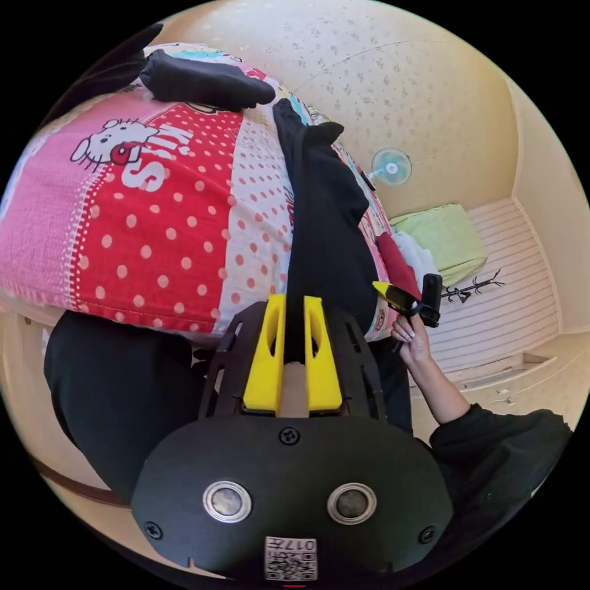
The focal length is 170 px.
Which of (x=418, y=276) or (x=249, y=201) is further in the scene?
(x=418, y=276)

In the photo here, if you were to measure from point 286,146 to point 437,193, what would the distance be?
95.00 inches

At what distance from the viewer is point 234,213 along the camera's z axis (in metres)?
0.149

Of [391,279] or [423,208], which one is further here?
[423,208]

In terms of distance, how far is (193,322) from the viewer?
13.3 cm

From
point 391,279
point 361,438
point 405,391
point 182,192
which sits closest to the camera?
point 361,438

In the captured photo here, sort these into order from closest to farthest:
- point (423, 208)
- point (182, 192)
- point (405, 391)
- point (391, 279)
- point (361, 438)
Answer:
point (361, 438) → point (182, 192) → point (405, 391) → point (391, 279) → point (423, 208)

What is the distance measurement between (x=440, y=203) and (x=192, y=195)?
9.263ft

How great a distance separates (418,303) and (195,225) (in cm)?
37.4

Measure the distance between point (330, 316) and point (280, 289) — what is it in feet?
0.335

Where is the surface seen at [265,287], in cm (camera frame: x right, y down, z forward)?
(-3.4, -1.6, 18.0)

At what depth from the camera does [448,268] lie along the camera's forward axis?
161.7cm

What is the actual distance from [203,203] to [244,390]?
0.150 meters

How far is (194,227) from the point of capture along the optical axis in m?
0.119

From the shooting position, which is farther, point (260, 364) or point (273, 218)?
point (273, 218)

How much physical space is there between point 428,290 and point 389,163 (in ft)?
4.956

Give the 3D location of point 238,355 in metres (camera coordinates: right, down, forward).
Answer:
(-0.029, 0.026, 0.079)

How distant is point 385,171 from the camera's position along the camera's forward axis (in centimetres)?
117.7

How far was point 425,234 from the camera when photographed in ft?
5.843

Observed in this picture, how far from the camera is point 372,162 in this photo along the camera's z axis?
1180 millimetres

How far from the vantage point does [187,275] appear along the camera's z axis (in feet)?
0.392

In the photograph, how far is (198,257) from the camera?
0.406ft

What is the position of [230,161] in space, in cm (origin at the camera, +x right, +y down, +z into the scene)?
(-8.4, -17.3, 16.0)
